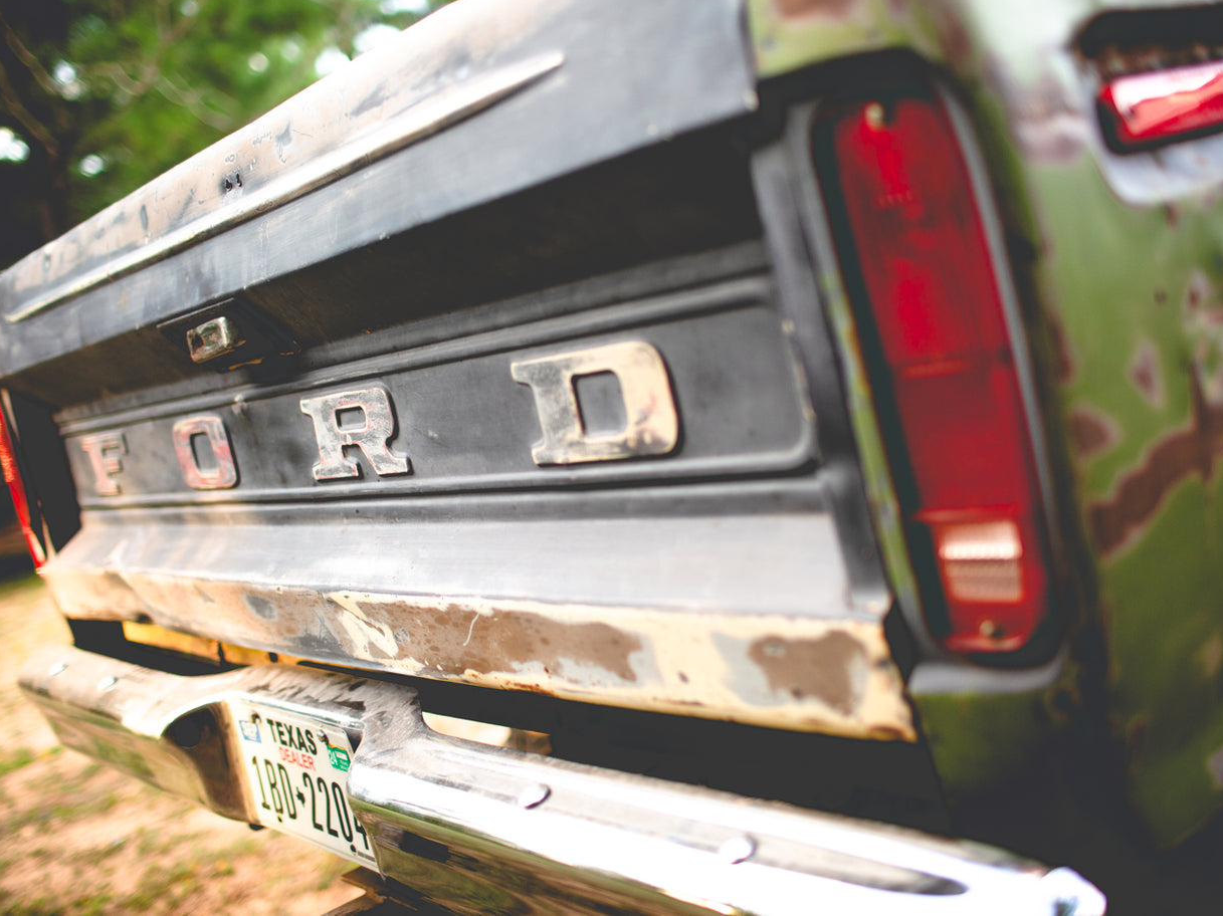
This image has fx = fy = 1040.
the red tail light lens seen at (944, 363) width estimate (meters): 0.094
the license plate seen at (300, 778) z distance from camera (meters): 1.236
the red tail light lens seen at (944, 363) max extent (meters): 0.399
